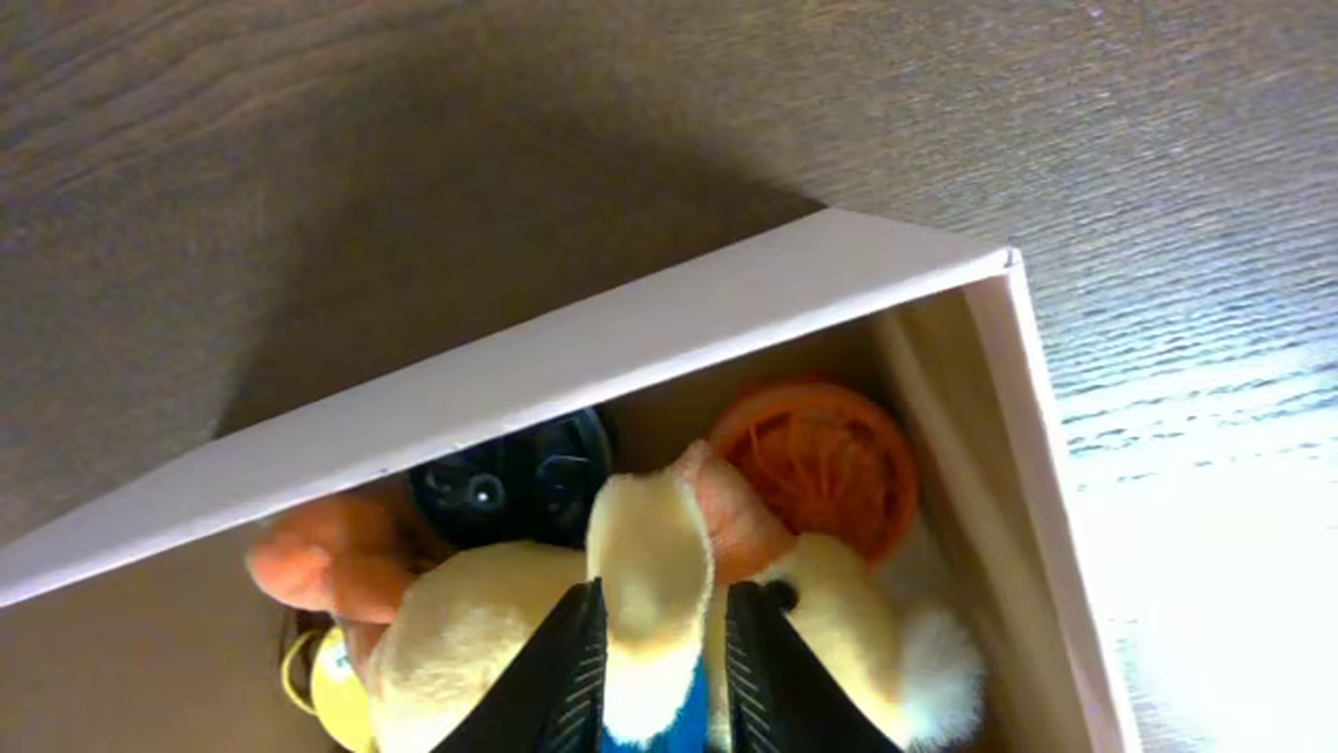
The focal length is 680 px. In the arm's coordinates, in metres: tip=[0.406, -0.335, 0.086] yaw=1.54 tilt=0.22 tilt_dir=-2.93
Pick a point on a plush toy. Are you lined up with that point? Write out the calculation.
Plush toy: at (649, 565)
Going straight down, the gripper lands at: (669, 586)
Error right in the image ≈ -0.003 m
Error up in the image ≈ 0.002 m
Image right, in the arm's axes = (cos(yaw), sin(yaw)) = (cos(1.54), sin(1.54)) = (0.031, 1.000)
Image up, in the arm's axes = (-sin(yaw), cos(yaw)) = (-1.000, 0.031)
Move = error right × image right + error up × image up = -0.003 × (0.031, 1.000) + 0.002 × (-1.000, 0.031) = (-0.002, -0.003) m
Target = tip + move = (0.406, -0.335) + (-0.002, -0.003) = (0.404, -0.338) m
Length of the move = √((-0.002)² + (-0.003)²) = 0.004 m
Lined up (within 0.02 m)? 0.004 < 0.02, so yes
